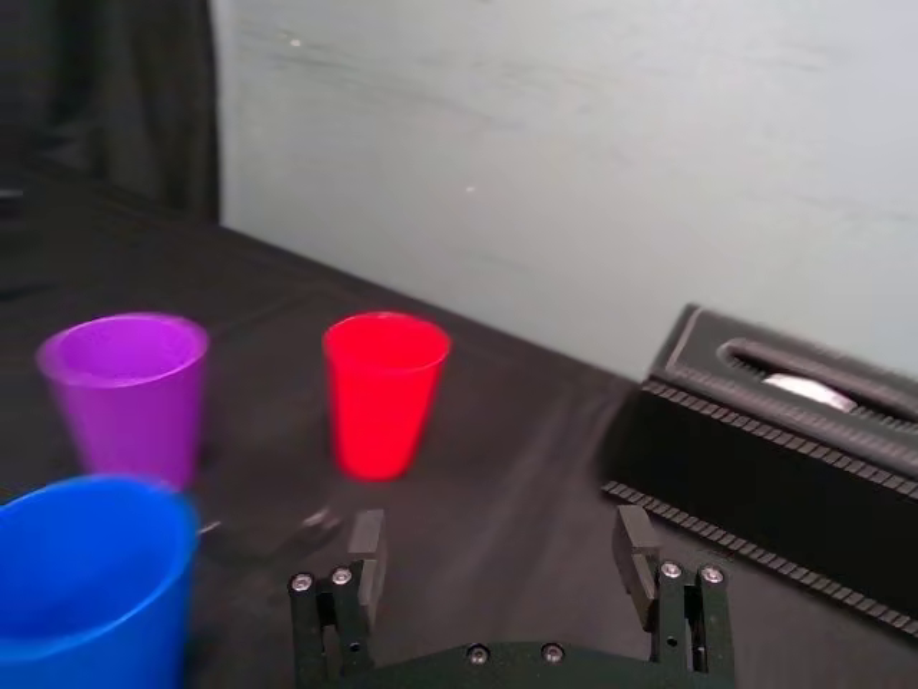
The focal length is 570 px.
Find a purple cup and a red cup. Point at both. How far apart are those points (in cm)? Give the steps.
Purple cup: at (126, 395), depth ≈ 24.1 cm
Red cup: at (380, 395), depth ≈ 28.7 cm
Difference in the image plane ≈ 10.3 cm
Depth difference = 28.7 - 24.1 = 4.6 cm
Distance = √(difference in the image plane² + depth difference²) = √(10.3² + 4.6²) = 11.3 cm
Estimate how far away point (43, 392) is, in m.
0.344
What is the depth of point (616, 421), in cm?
42.9
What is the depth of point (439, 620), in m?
0.258
